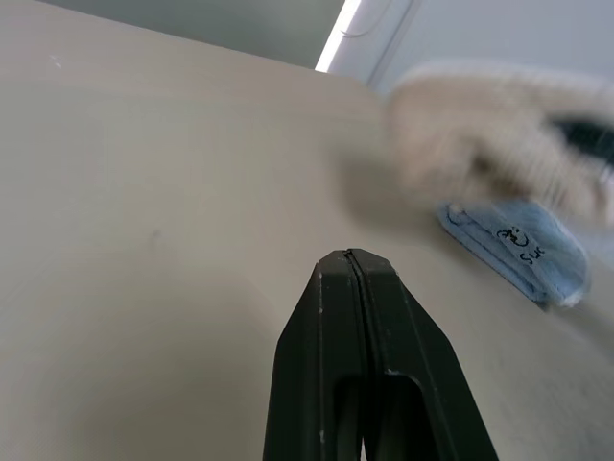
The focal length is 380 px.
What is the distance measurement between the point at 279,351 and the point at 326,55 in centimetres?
107.5

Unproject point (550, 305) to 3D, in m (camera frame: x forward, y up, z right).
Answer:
(0.439, -0.088, 0.282)

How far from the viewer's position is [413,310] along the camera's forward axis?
0.224 ft

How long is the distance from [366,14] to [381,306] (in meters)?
1.021

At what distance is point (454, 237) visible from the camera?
451 mm

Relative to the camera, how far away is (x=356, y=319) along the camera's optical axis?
6.7cm

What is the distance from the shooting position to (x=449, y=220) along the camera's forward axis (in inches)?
17.24

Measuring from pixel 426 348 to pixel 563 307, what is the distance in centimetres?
48.4

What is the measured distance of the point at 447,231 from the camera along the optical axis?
45.4 centimetres

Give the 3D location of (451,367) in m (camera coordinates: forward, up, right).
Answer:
(0.061, -0.022, 0.023)

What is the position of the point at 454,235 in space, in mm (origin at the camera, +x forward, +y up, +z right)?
(441, -6, 169)

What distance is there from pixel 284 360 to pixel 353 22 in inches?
41.10

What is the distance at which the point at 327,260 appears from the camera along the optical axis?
86 mm

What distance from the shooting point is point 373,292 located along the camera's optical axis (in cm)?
7.1

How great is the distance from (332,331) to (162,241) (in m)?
0.205

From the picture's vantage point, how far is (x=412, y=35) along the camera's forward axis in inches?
34.35

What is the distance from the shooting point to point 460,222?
1.419ft

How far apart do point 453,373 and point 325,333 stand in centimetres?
2.1
